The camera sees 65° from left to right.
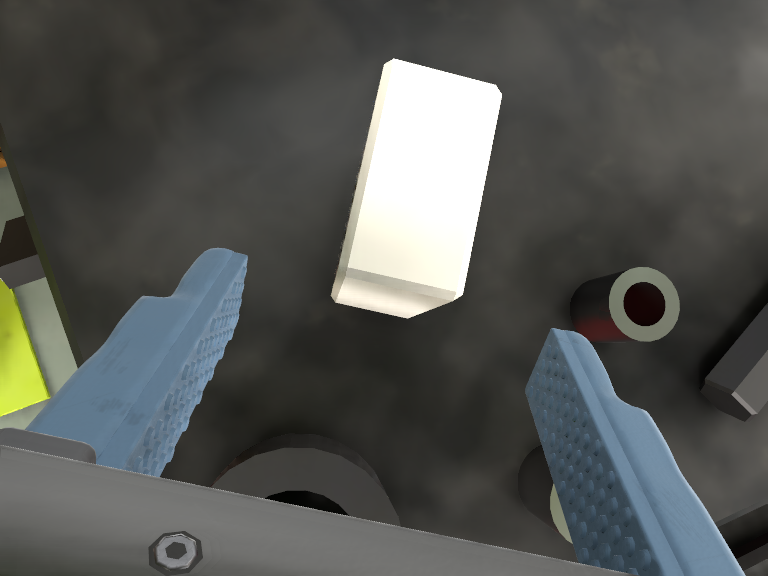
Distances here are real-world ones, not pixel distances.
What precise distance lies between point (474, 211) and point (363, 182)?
27 millimetres

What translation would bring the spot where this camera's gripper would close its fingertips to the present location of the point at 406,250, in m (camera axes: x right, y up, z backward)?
(0.003, 0.018, 0.011)

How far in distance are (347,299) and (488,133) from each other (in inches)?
2.81

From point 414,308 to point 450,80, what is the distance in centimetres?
6.4

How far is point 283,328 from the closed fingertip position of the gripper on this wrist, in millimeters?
69

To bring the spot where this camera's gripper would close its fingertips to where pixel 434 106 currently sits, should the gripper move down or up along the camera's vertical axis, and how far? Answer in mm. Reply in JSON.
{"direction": "up", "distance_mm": 53}

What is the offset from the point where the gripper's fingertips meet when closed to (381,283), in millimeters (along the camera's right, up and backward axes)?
(-3, 10, 11)

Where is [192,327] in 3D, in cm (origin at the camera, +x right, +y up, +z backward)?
(-3.5, -0.7, -11.2)

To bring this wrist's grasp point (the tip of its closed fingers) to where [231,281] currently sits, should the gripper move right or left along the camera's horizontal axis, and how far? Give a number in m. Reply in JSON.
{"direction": "left", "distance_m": 0.035}

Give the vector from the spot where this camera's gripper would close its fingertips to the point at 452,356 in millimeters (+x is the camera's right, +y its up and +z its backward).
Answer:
(22, -15, -63)

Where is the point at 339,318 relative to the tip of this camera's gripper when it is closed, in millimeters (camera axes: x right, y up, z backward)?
(-18, -1, -60)

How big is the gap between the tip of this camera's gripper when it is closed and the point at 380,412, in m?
0.067

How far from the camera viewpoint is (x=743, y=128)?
0.238 m

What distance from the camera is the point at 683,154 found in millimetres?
234

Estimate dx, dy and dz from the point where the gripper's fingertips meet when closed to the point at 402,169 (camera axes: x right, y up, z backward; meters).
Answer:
(0.002, 0.037, 0.009)

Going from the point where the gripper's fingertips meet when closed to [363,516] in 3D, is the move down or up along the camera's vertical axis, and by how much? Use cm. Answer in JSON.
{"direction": "down", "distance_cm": 5.7}

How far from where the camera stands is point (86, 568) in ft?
0.170

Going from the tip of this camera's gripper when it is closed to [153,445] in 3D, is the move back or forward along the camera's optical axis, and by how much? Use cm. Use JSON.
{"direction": "back", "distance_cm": 5.8}

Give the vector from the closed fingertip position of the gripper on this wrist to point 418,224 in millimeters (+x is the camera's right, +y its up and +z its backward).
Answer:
(6, 24, 10)

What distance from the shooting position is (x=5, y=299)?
109.1 cm
